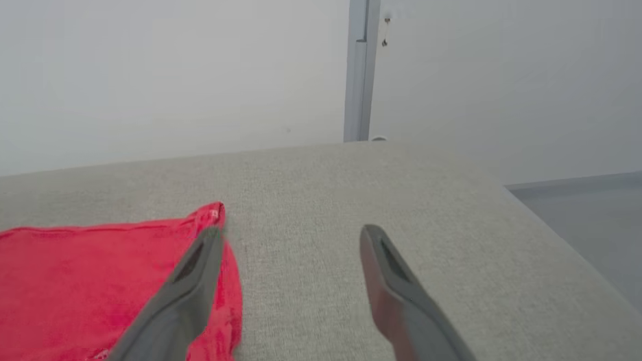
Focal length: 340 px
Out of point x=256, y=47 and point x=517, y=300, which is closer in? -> point x=517, y=300
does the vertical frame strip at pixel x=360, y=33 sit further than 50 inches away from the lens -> nope
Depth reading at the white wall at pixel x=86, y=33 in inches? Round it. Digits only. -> 17
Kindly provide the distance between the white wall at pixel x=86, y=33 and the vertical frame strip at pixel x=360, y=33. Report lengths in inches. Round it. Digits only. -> 16
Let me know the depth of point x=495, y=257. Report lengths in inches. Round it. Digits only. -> 11
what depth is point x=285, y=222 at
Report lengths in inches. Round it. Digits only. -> 12
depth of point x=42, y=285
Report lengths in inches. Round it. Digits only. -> 9
